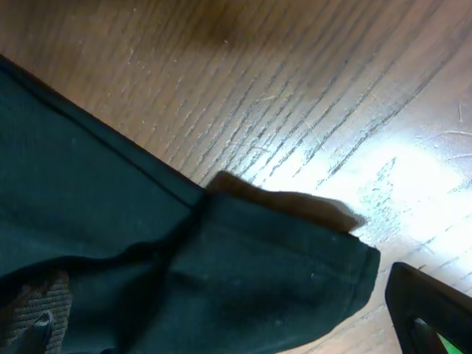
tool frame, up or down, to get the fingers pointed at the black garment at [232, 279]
down

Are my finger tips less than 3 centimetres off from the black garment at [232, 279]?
nope

